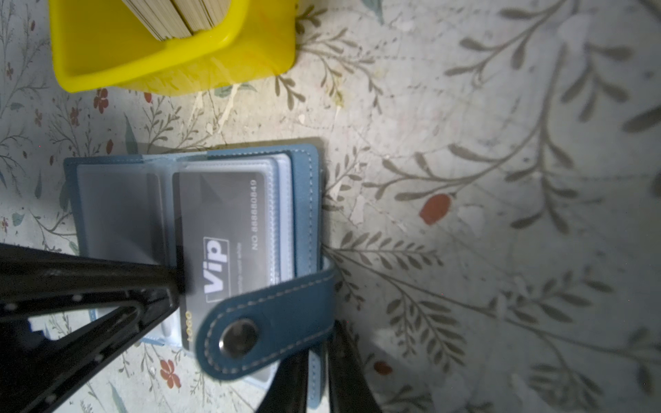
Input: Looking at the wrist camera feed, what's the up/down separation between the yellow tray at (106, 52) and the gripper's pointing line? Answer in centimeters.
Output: Target offset 9.7 centimetres up.
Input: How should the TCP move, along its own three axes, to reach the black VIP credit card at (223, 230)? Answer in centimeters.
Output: The TCP reaches the black VIP credit card at (223, 230) after a tool-frame translation of 4.0 centimetres to the left, 3.6 centimetres up and 1.8 centimetres forward.
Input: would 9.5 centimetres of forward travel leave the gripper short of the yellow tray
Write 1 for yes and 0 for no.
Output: 0
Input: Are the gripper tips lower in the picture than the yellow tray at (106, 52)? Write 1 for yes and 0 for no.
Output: 1.
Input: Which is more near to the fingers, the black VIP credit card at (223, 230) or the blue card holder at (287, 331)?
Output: Should be the blue card holder.
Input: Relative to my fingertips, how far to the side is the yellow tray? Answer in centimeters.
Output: Roughly 9.2 centimetres to the left for the yellow tray.
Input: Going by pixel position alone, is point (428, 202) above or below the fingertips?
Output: In the image, point (428, 202) is above the fingertips.
